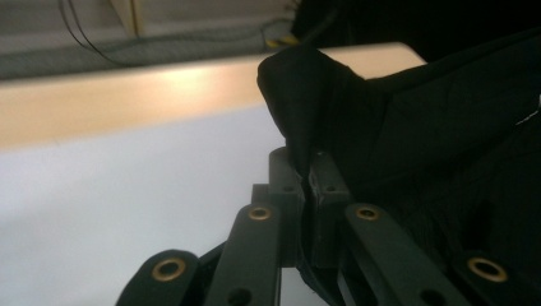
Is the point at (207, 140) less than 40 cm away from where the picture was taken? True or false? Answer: true
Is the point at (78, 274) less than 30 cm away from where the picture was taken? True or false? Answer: true
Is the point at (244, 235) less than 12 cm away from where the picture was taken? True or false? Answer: true
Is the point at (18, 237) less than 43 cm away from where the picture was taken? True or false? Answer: true
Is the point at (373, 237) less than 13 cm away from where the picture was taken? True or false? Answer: true
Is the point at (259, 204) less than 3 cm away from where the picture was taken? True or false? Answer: false
